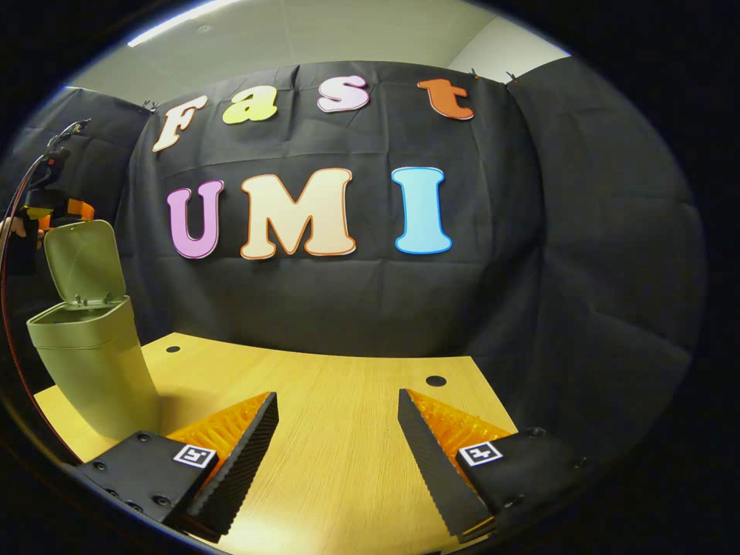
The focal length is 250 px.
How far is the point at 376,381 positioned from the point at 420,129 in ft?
2.77

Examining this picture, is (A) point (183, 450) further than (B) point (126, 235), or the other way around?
(B) point (126, 235)

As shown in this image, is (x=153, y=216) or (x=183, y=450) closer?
(x=183, y=450)

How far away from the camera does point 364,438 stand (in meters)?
0.35

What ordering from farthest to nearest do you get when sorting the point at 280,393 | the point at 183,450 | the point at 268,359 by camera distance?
1. the point at 268,359
2. the point at 280,393
3. the point at 183,450

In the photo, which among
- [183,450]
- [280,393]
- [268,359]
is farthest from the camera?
[268,359]

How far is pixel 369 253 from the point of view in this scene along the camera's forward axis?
0.71m

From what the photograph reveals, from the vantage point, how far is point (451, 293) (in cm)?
70.9

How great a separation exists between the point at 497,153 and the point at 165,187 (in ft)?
4.03

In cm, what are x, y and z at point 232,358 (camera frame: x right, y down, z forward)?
(-40.3, 26.6, 63.5)

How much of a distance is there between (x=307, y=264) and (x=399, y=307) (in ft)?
0.99

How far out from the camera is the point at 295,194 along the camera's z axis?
0.71 meters

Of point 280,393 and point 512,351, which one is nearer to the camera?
point 280,393

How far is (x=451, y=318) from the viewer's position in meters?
0.72

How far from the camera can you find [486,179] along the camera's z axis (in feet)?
2.21

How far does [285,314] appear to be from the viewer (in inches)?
29.16

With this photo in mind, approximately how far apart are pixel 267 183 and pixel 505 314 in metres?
0.88

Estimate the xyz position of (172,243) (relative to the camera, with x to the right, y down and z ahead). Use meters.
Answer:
(-0.729, -0.172, 0.734)

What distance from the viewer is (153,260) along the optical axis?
746mm

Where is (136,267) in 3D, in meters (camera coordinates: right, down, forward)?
(-1.006, -0.089, 0.754)

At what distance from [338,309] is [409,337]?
0.767ft

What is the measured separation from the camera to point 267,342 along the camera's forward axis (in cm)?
75.7

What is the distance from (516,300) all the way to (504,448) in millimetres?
780
